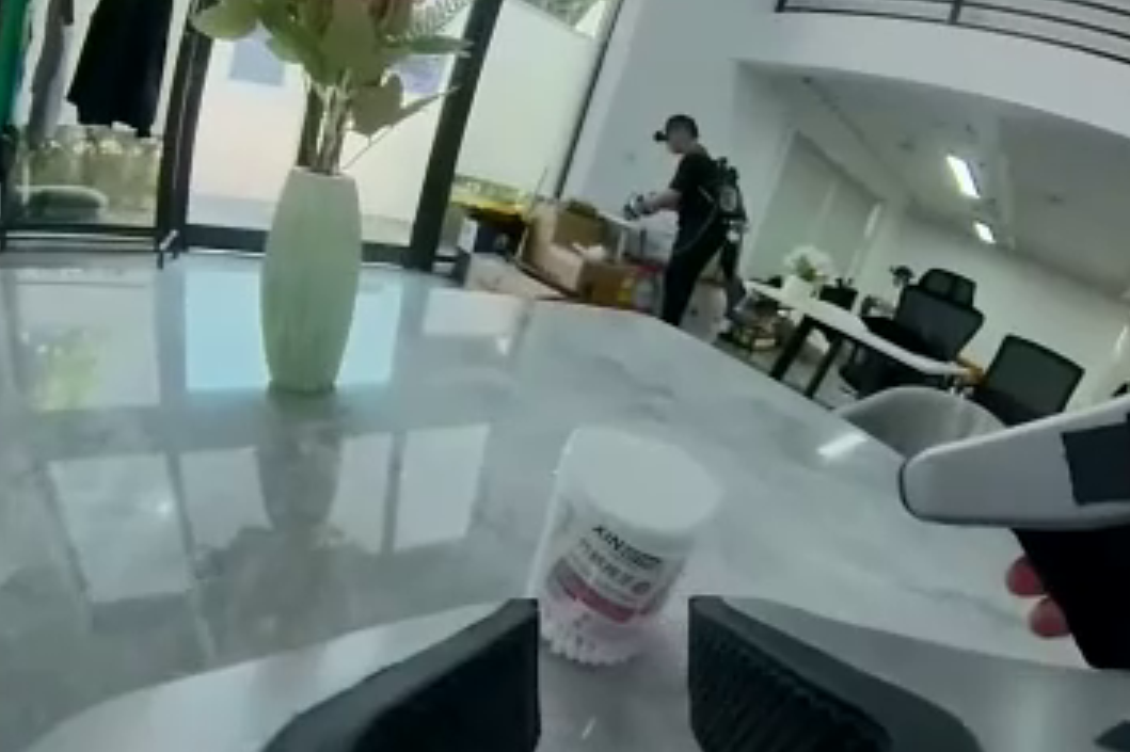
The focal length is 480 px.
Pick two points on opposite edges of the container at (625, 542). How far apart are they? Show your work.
Real span ≈ 4.8 cm
Edge pixels: (548, 515), (679, 581)
Span in the image = √((679 - 548)² + (581 - 515)²) = 147 px
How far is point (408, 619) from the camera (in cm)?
15.6
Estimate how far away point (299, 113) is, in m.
2.181
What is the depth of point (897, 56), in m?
2.729
